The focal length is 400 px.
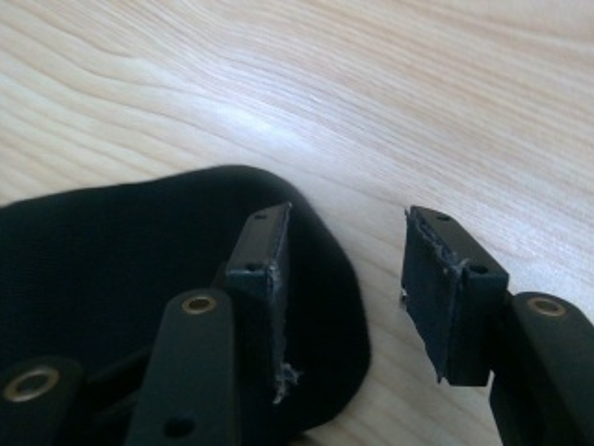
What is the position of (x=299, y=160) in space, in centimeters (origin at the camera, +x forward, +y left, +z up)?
(13.9, -0.1, 2.1)

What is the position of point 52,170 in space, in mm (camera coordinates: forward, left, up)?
(143, 85, 19)

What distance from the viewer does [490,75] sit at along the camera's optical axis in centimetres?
14.5

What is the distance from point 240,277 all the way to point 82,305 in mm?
60

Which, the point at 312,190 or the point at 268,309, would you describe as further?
the point at 312,190

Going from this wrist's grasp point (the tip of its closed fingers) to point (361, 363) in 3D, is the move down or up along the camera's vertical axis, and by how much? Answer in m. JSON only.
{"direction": "down", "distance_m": 0.035}

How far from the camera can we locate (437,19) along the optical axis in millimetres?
152

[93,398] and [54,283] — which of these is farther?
[54,283]

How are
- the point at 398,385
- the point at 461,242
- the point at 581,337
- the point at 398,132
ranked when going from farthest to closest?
1. the point at 398,132
2. the point at 398,385
3. the point at 461,242
4. the point at 581,337

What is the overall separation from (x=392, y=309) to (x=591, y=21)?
13.4cm

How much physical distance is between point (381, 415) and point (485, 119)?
0.104 metres

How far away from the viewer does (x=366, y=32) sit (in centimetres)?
15.2

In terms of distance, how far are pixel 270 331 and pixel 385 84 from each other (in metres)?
0.107

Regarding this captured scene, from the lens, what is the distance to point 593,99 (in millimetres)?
140

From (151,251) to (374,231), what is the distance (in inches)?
2.69

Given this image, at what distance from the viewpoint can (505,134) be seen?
138 mm

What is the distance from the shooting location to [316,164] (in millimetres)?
138

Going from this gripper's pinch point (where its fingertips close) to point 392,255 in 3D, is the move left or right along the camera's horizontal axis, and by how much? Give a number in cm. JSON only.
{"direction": "right", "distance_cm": 1.9}

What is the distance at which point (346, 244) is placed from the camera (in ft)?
0.429

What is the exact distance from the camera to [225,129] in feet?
0.472

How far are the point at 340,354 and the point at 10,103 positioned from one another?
5.83 inches

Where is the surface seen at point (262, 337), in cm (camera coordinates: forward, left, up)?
(7.4, 0.6, -2.1)

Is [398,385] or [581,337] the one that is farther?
[398,385]

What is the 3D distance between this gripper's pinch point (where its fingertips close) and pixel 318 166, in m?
0.037

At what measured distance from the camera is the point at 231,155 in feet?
0.462

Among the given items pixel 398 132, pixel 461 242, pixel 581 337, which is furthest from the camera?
pixel 398 132

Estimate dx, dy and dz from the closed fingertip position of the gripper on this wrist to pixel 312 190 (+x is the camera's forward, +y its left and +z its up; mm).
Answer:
(24, 6, 17)
